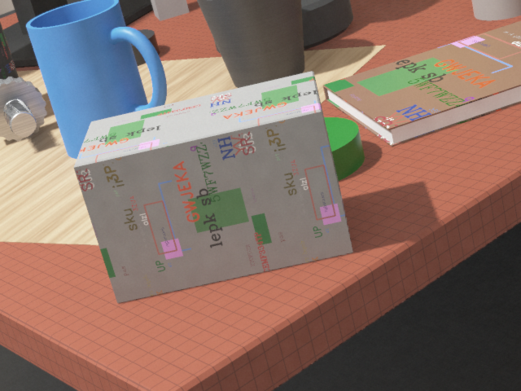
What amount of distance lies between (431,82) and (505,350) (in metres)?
1.243

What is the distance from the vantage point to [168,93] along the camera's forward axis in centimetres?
90.8

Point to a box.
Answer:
(213, 188)

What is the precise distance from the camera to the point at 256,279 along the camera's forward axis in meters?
0.573

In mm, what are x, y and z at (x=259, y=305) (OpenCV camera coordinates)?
(-1, 54, 547)

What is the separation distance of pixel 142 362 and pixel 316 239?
0.361 ft

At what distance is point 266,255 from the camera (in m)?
0.574

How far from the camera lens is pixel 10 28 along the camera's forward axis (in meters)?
1.243

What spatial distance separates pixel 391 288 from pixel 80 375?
160mm

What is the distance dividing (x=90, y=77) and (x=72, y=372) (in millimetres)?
275

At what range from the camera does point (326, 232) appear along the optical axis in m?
0.570

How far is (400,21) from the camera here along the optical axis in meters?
0.942

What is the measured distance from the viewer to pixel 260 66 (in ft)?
2.795

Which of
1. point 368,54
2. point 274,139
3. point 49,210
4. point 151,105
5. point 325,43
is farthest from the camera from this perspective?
point 325,43

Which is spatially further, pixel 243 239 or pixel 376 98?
pixel 376 98

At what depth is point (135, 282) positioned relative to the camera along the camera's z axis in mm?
579

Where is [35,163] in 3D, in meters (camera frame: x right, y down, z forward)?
(-0.165, -0.023, 0.825)

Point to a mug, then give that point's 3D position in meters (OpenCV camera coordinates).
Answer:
[93, 66], at (-0.115, -0.089, 0.777)
